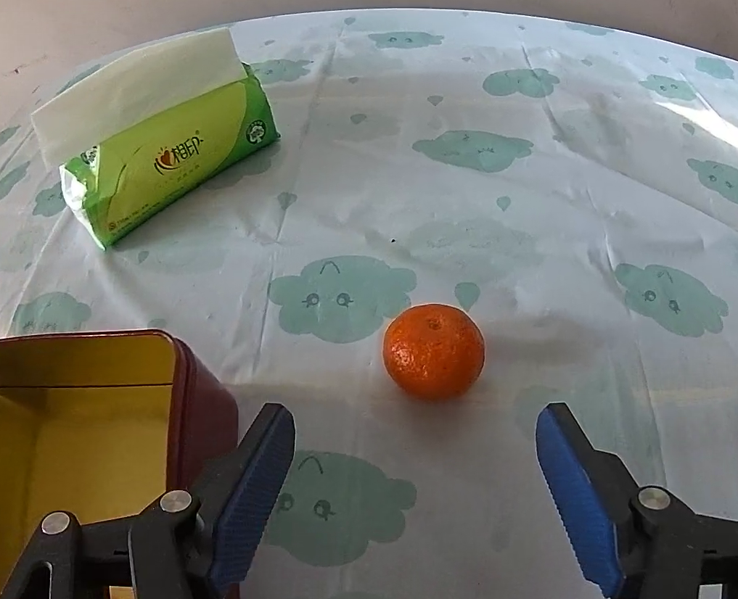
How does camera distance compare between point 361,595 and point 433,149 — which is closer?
point 361,595

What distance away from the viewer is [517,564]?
133 mm

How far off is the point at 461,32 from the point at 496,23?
46mm

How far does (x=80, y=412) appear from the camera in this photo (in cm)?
18.0

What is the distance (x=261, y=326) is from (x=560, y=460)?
0.145m

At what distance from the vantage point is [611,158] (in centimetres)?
24.4

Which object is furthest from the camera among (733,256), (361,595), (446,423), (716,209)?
(716,209)

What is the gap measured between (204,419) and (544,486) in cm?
12.5

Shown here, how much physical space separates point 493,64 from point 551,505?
326 millimetres

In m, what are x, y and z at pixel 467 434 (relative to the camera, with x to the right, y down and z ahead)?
(0.037, 0.052, 0.163)

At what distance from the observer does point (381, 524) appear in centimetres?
14.7

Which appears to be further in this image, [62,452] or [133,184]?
[133,184]

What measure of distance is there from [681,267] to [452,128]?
0.541ft

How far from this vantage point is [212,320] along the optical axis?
0.670 feet

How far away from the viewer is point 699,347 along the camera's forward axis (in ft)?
0.552

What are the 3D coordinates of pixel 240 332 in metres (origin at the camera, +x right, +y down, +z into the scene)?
(-0.059, 0.015, 0.199)

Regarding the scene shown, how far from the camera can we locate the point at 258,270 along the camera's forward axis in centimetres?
21.8

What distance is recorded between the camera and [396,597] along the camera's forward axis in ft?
0.432

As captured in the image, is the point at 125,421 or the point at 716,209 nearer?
the point at 125,421

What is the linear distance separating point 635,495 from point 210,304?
0.194 metres

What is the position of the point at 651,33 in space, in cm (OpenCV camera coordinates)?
(44.6, -43.8, 52.4)

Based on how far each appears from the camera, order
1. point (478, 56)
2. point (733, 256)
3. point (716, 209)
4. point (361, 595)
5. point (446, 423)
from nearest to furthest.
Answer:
point (361, 595), point (446, 423), point (733, 256), point (716, 209), point (478, 56)

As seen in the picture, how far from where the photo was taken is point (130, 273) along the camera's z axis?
0.746 feet
